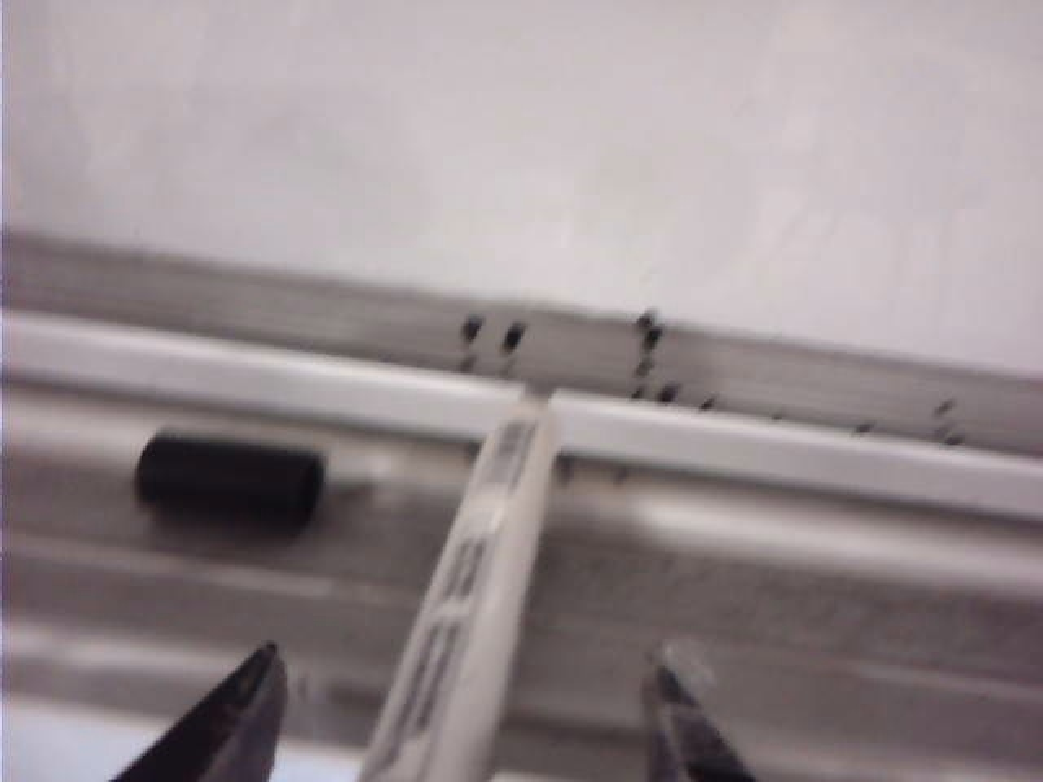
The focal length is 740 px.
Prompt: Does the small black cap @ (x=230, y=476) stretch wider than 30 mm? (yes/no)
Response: no

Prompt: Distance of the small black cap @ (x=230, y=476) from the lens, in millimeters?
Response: I'd say 144 mm.

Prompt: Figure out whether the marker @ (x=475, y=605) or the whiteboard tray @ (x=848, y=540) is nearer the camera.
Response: The nearer one is the marker.

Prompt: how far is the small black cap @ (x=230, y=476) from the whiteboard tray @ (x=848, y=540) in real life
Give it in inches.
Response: It comes to 5.0 in.

